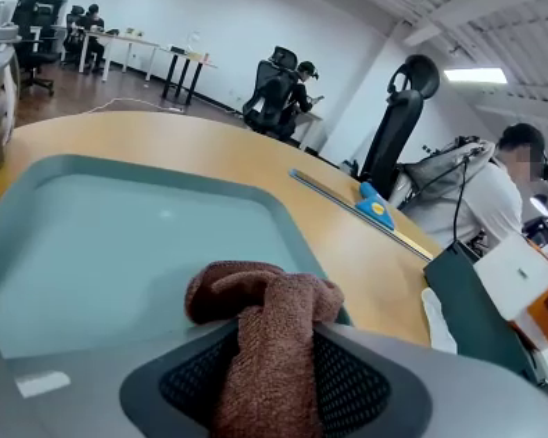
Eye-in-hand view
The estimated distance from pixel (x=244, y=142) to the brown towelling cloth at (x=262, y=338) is 37.3 centimeters.
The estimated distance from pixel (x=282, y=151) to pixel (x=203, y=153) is 21.9 centimeters.
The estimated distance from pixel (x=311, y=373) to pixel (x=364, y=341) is 2.4 centimeters.
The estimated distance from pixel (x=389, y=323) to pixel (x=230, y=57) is 422.6 centimeters.
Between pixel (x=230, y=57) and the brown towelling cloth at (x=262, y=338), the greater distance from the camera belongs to pixel (x=230, y=57).
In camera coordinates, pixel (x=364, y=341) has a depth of 7.0 centimeters.
